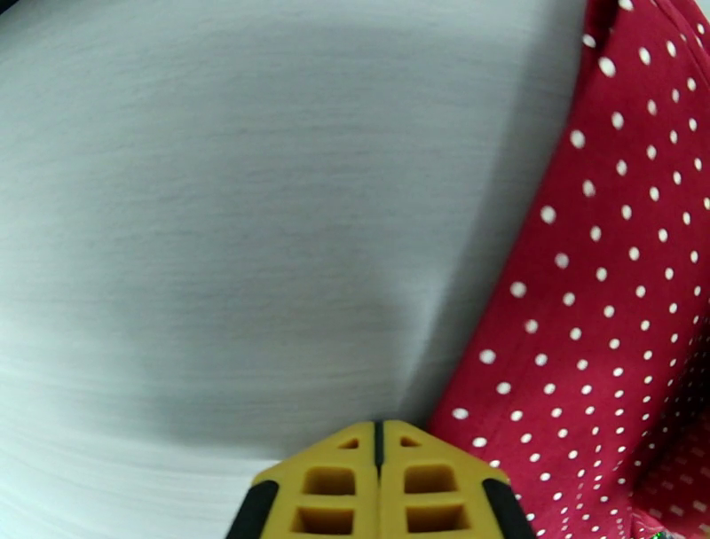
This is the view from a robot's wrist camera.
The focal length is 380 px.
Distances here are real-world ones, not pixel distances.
line length the spot at x=431, y=179 to the spot at x=200, y=494: 10.9cm
the spot at x=540, y=144 → the spot at x=155, y=331 length: 9.6cm
sensor-to-spot at x=431, y=179 distance: 7.3cm
the spot at x=238, y=354 depth from viewpoint: 7.6cm
camera depth of the spot at x=392, y=303: 7.9cm
